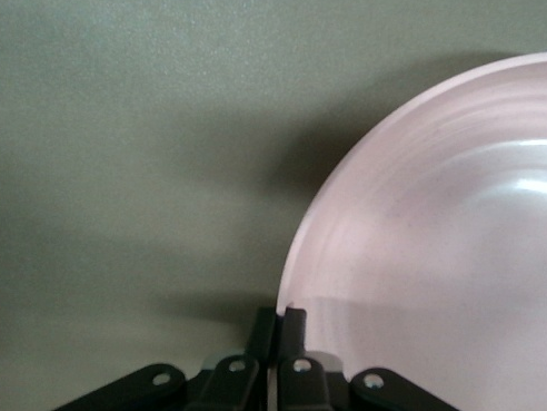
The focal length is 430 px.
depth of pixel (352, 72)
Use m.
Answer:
0.155
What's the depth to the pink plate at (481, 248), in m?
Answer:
0.169
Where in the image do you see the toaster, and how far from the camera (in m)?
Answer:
Not in this picture.
